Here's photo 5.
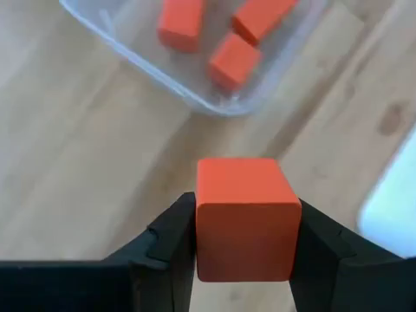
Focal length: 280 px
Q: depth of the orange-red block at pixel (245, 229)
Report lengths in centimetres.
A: 8.1 centimetres
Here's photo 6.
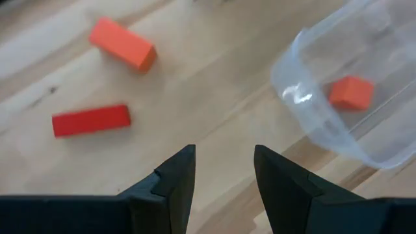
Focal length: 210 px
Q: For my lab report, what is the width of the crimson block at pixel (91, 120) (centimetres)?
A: 2.4 centimetres
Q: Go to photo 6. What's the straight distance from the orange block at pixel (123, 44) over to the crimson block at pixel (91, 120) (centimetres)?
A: 8.7 centimetres
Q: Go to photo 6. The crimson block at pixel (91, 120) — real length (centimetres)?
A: 7.9 centimetres
